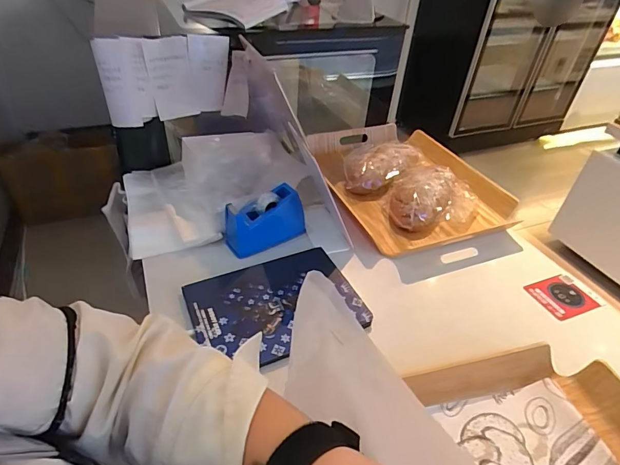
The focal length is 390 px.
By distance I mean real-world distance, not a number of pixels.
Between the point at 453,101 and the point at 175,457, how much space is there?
2.813 metres

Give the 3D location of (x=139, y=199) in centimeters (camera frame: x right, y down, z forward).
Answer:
(-33.5, -6.4, 76.1)

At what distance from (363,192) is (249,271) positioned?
12.37 inches

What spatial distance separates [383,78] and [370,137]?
0.488 feet

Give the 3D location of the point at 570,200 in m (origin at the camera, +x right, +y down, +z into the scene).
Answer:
(1.318, -0.163, 2.051)

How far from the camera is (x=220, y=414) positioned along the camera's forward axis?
0.227m

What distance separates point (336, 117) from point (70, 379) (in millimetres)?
1017

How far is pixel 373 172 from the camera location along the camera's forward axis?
0.824 m

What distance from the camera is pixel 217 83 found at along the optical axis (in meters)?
0.767

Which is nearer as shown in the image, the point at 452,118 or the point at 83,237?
the point at 83,237

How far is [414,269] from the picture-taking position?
2.208ft

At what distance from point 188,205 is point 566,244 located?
7.056 ft

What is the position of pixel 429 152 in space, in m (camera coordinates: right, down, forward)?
(0.294, -0.198, 0.983)

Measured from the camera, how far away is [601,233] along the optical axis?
2010mm

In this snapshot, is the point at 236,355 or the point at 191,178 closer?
the point at 236,355

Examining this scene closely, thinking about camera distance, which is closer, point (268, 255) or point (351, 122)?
point (268, 255)

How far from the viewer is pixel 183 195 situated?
76.3cm

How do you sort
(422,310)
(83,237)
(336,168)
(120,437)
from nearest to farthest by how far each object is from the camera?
(120,437) < (422,310) < (336,168) < (83,237)

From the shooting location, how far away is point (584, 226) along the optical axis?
6.748ft

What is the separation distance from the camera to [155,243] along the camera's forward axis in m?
0.668

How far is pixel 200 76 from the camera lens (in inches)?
29.49

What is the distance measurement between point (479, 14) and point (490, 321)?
230.7cm

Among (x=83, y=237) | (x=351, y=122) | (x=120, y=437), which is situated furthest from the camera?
(x=83, y=237)
